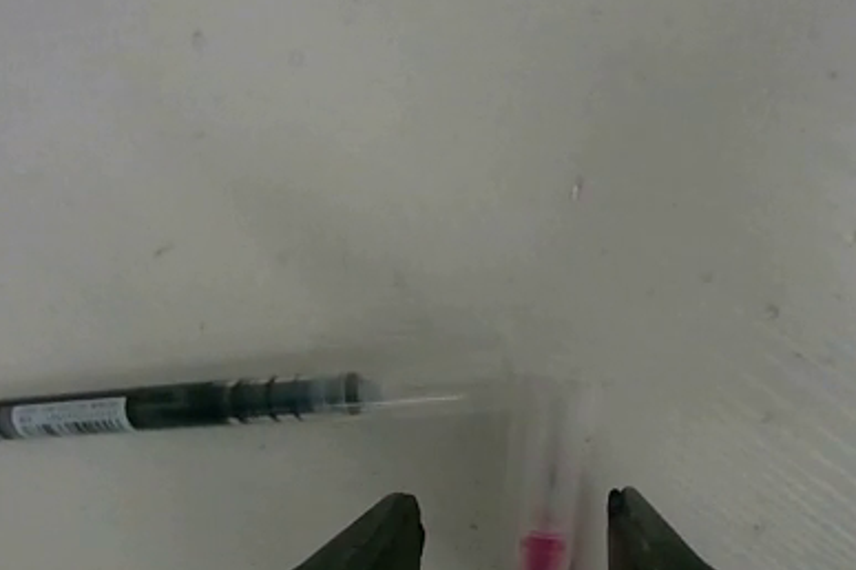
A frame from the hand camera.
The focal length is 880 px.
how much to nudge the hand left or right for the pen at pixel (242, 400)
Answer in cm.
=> 5.7 centimeters left.
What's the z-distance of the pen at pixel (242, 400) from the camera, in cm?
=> 17.9 centimeters.
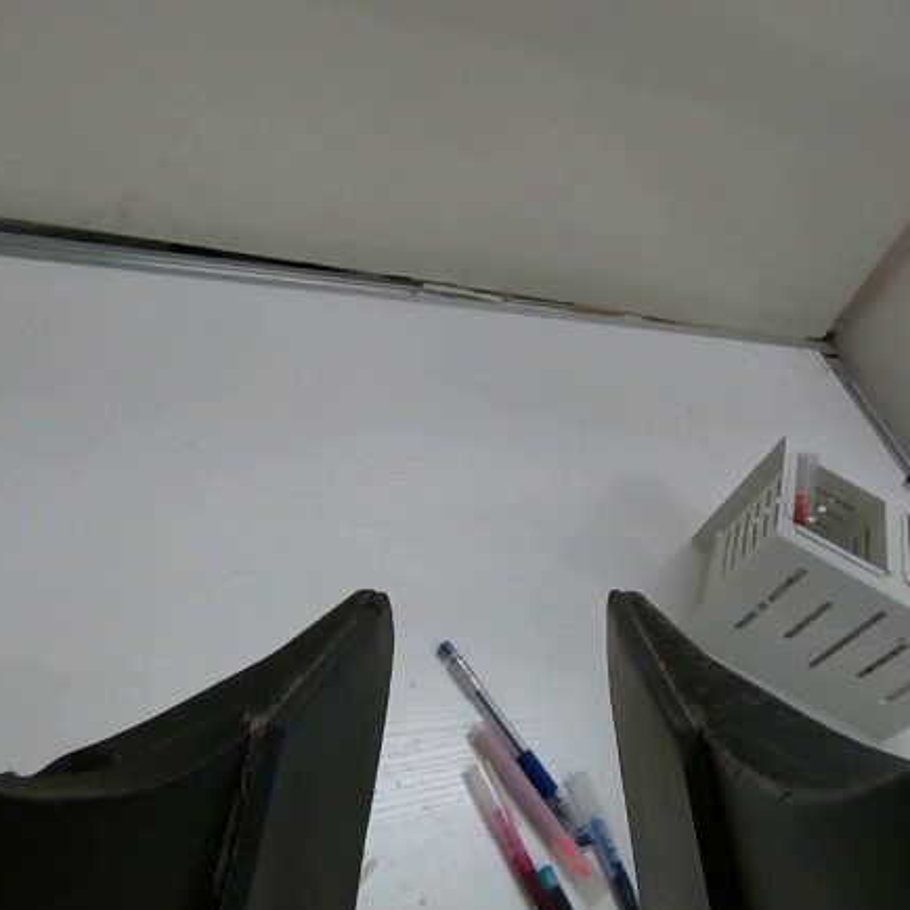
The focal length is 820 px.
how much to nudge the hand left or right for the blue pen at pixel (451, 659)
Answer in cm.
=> 4.2 centimeters left.
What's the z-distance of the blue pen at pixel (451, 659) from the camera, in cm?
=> 50.9 centimeters.
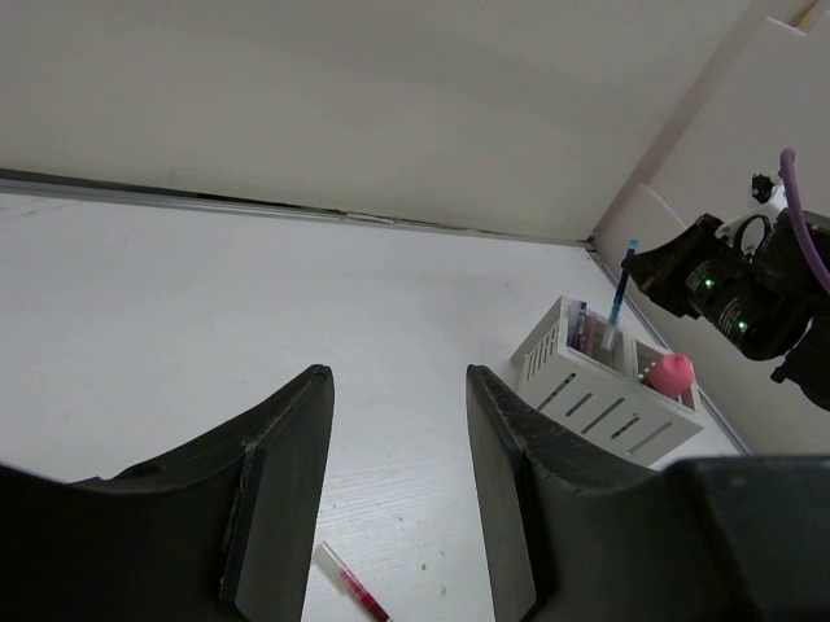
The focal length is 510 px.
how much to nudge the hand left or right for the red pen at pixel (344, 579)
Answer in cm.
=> 5.7 centimeters left.
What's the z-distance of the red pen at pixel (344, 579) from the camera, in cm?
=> 42.5 centimeters.
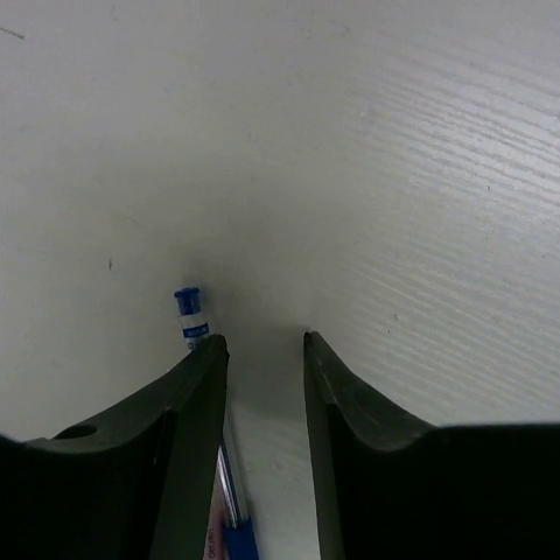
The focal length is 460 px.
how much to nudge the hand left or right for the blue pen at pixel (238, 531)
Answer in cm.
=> 1.0 centimeters left.
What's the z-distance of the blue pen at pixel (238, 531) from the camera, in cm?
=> 15.8 centimeters.
